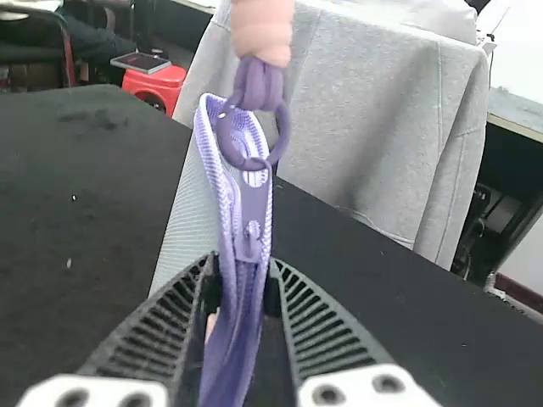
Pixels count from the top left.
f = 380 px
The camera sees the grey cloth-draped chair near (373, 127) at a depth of 0.617 meters.
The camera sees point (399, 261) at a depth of 0.451 meters.
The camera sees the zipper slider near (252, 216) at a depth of 0.140 meters.
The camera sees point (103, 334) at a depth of 0.297 meters.
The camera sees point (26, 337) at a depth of 0.281 meters.
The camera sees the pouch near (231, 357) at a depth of 0.134 meters.
